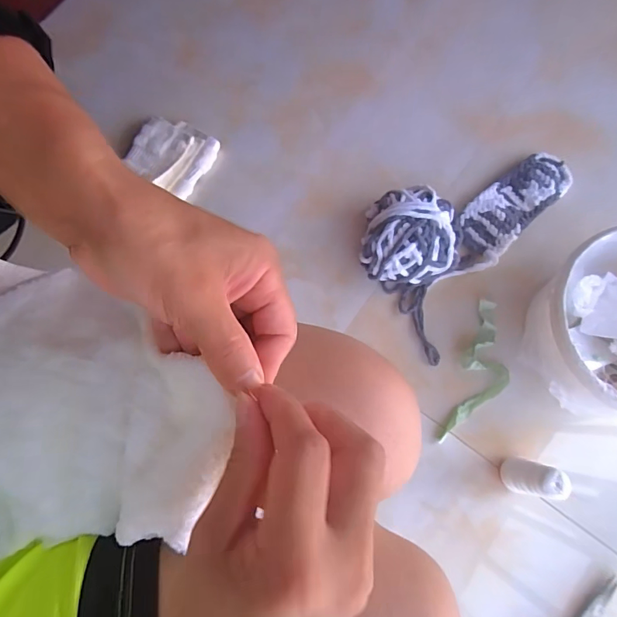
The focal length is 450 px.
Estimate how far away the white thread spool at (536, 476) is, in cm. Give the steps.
Edges: (499, 471), (572, 487)
True span ≈ 9.3 cm
Apparent span = √((572 - 499)² + (487 - 471)²) = 75 px
Depth = focal length · true span / apparent span = 450 · 9.3 / 75 = 55.8 cm
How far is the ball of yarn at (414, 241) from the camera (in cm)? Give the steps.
Edges: (414, 186), (414, 285)
True span ≈ 14.8 cm
Apparent span = 285 - 186 = 99 px
Depth = focal length · true span / apparent span = 450 · 14.8 / 99 = 67.3 cm
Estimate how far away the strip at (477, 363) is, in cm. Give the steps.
Edges: (485, 299), (440, 443)
True span ≈ 21.5 cm
Apparent span = √((485 - 440)² + (443 - 299)²) = 151 px
Depth = focal length · true span / apparent span = 450 · 21.5 / 151 = 64.1 cm
